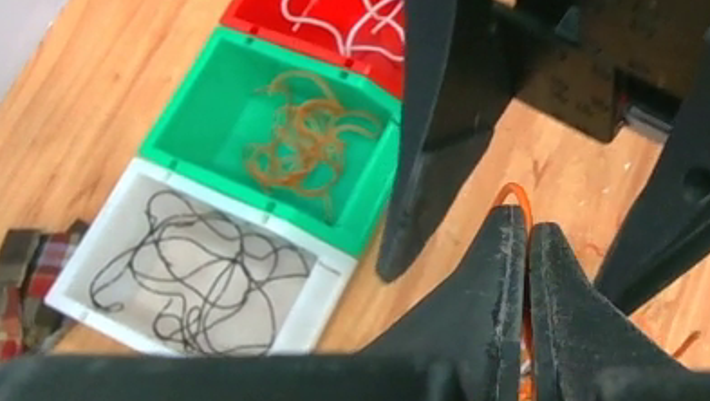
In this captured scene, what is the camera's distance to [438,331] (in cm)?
9.0

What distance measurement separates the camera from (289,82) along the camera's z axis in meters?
0.661

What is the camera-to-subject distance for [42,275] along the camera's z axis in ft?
2.330

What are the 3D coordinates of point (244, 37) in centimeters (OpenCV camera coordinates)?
(-8.4, -13.1, 64.4)

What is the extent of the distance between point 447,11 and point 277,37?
0.443 metres

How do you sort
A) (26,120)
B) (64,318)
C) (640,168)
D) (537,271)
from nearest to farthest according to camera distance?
(537,271) < (640,168) < (64,318) < (26,120)

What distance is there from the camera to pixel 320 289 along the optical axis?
60.1 cm

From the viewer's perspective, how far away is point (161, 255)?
66.7 cm

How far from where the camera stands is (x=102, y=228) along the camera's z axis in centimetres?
63.2

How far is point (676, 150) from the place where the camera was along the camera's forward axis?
0.180m

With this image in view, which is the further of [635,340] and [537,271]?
[537,271]

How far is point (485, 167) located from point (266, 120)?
197 mm

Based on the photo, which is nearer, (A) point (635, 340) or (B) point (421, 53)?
(A) point (635, 340)

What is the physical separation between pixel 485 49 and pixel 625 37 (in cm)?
4.5

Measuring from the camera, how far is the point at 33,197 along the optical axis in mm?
756

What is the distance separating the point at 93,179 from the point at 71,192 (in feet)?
0.069

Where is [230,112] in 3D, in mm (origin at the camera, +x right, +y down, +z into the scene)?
(-103, -77, 707)

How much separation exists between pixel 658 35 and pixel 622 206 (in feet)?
1.376

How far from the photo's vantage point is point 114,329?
59.8cm

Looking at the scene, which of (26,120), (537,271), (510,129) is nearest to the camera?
(537,271)

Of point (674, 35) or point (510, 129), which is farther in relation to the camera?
point (510, 129)

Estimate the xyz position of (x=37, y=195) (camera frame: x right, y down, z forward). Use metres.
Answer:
(-0.269, -0.007, 0.756)

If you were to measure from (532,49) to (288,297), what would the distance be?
1.437ft
